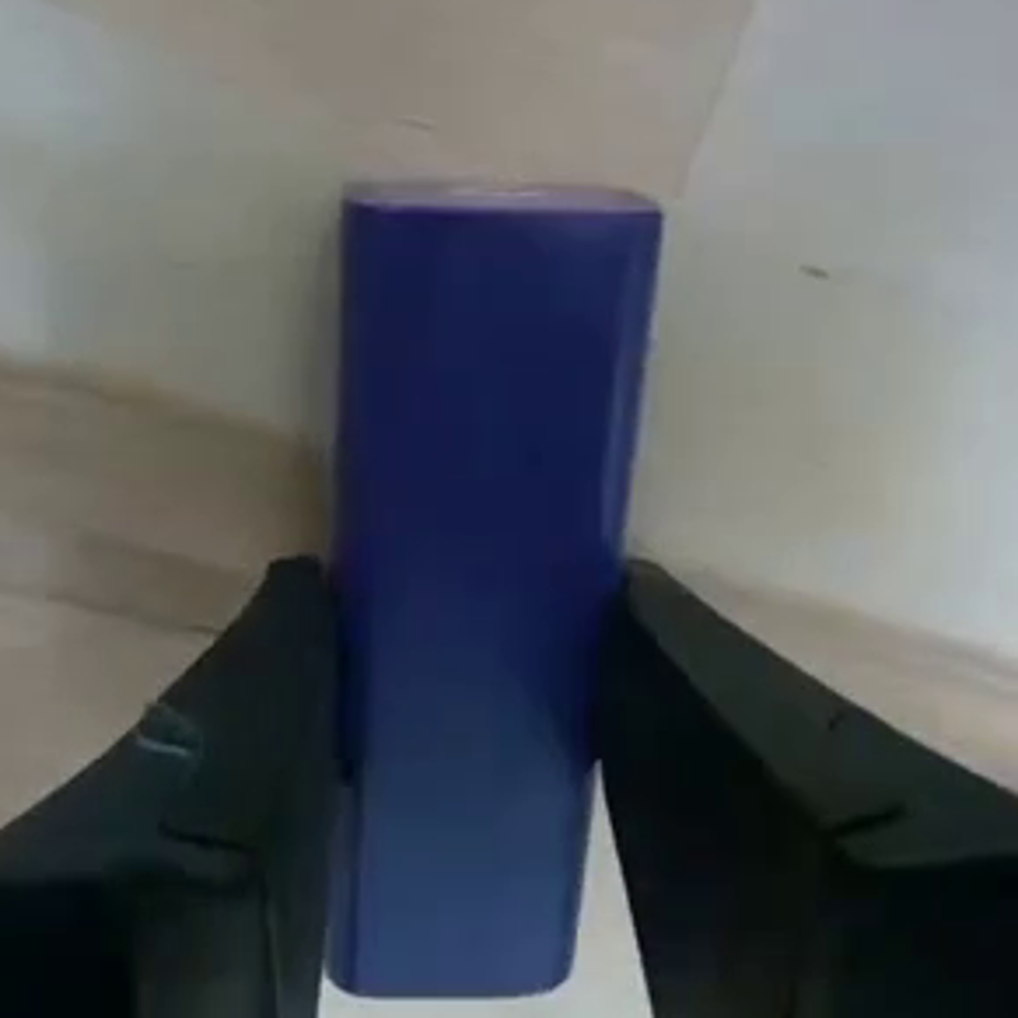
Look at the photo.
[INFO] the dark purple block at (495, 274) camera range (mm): 86
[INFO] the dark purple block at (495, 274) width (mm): 22
